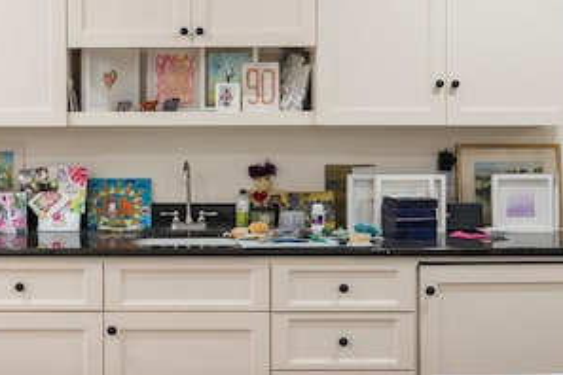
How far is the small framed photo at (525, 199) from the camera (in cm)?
345.1
